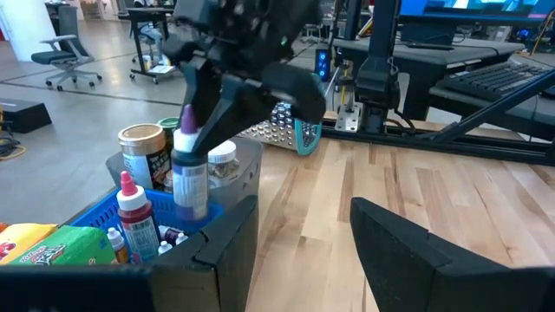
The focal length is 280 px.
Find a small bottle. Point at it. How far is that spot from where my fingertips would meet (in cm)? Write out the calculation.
Where the fingertips would meet: pixel (306, 207), depth ≈ 11.0 cm
Small bottle: pixel (189, 163), depth ≈ 25.7 cm
Ahead = object depth − fingertip depth = 25.7 − 11.0 = 14.7 cm
Right of the fingertips ≈ -9.3 cm
Down from the fingertips ≈ -1.5 cm
Total distance = √(ahead² + right² + down²) = √(14.7² + (-9.3)² + (-1.5)²) = 17.5 cm
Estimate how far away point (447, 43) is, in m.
0.94
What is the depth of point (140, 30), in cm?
374.8
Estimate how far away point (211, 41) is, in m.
0.27
